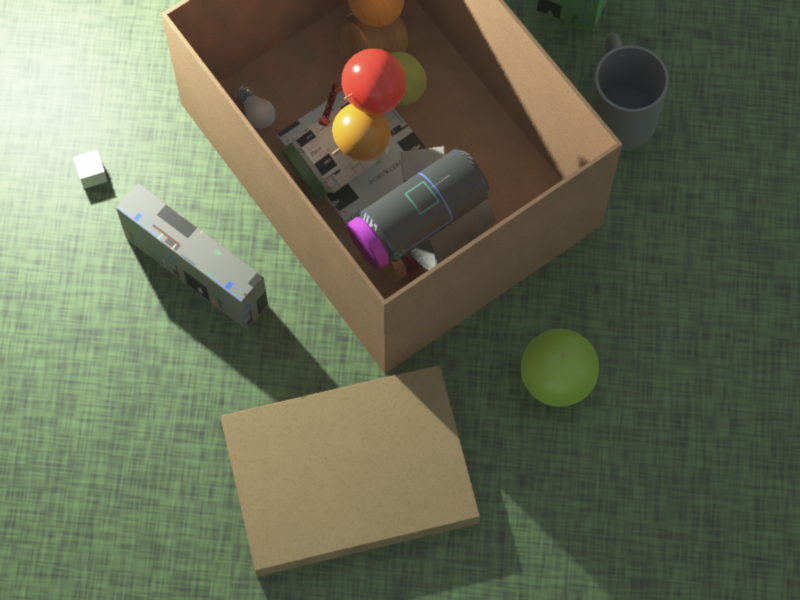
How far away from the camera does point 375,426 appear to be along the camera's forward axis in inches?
86.30

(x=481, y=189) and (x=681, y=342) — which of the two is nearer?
(x=481, y=189)

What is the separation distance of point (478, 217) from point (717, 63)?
38.7cm

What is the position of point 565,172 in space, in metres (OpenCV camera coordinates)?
(0.185, -0.142, 2.292)

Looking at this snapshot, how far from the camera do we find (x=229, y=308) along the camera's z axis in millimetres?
2233

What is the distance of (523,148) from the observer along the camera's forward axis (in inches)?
91.85

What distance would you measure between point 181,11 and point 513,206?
1.426ft

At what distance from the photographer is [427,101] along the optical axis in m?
2.35

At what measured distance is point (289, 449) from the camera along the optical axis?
2.18m

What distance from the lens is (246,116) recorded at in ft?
7.62

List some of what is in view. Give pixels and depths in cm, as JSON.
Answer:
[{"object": "mug", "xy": [629, 91], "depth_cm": 235.7}, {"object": "box", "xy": [349, 470], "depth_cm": 217.5}]

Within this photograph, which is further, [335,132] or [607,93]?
[607,93]

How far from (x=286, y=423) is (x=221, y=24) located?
442 millimetres

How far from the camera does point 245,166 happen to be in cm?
223.8

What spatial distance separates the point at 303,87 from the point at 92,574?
0.61 meters

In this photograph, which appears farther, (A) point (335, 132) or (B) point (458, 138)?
(B) point (458, 138)

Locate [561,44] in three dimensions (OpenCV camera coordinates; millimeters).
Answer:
(187, -297, 2382)

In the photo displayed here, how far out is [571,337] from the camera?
2.18m
